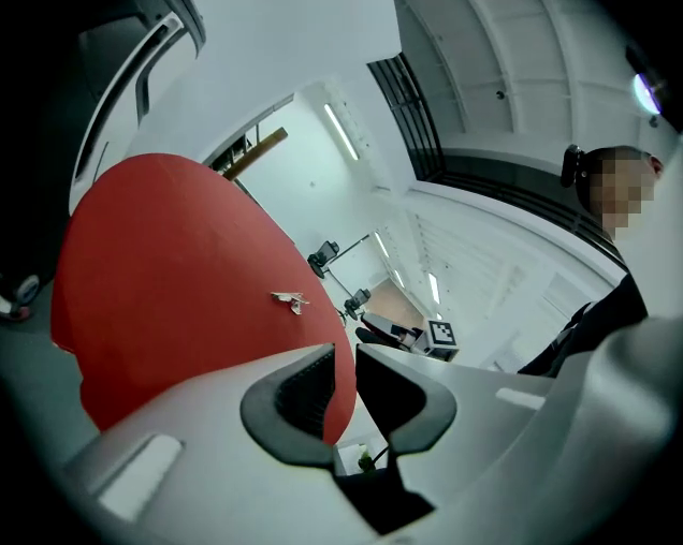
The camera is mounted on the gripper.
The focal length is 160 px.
Relative to the camera, the spot at (x=383, y=335) sits at a depth of 29 centimetres.
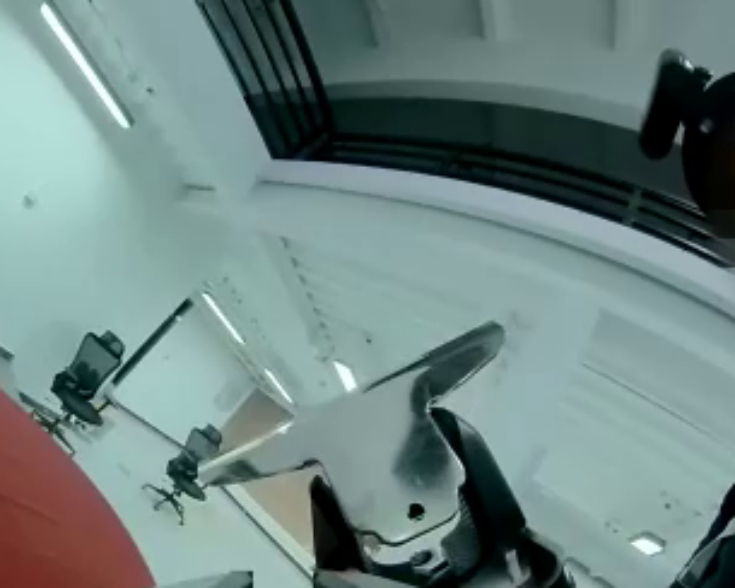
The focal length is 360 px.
Relative to the camera, the spot at (x=102, y=350) sits at a depth of 297 centimetres.
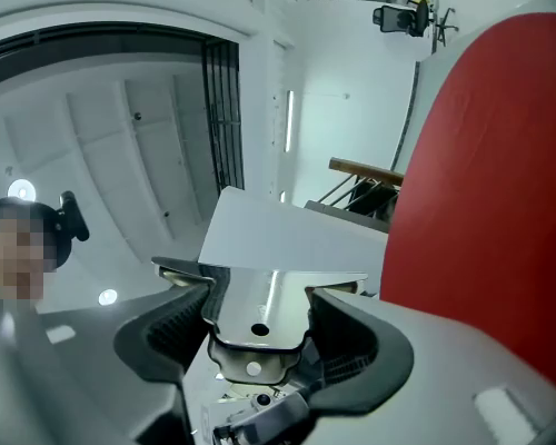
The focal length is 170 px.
Relative to the camera, the spot at (x=245, y=233) sits at a depth of 160 centimetres.
